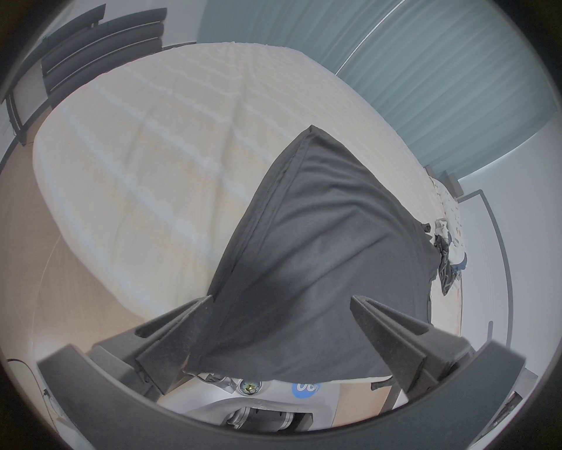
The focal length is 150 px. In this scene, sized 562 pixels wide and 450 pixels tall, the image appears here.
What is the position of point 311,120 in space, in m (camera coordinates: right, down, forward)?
(0.072, -0.246, 0.308)

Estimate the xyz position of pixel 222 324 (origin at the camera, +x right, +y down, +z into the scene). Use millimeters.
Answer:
(-54, 92, 121)

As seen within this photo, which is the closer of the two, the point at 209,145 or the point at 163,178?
the point at 163,178

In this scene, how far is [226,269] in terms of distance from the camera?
139 mm

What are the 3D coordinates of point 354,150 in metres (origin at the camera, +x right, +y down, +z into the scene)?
(0.197, -0.198, 0.353)

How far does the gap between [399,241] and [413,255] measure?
92 millimetres

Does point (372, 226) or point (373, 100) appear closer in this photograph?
point (372, 226)

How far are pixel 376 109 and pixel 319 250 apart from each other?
5.352 ft

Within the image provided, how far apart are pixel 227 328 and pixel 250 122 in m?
0.283

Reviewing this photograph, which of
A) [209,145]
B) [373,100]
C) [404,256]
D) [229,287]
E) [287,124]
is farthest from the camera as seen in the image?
[373,100]

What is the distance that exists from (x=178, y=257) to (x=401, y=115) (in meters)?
1.807

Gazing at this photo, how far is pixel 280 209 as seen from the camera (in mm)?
188

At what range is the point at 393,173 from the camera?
1.477ft

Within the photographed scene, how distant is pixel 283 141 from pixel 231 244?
19.2cm

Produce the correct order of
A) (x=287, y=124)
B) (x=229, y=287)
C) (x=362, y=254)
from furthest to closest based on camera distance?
(x=287, y=124) → (x=362, y=254) → (x=229, y=287)

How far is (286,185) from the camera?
0.665 feet

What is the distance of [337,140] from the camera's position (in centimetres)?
30.0

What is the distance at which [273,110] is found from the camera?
0.260 m

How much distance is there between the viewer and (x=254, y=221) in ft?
0.549

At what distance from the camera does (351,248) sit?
218mm

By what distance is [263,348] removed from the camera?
0.128 meters

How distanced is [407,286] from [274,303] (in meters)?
0.329

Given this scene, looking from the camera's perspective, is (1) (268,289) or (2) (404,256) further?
(2) (404,256)
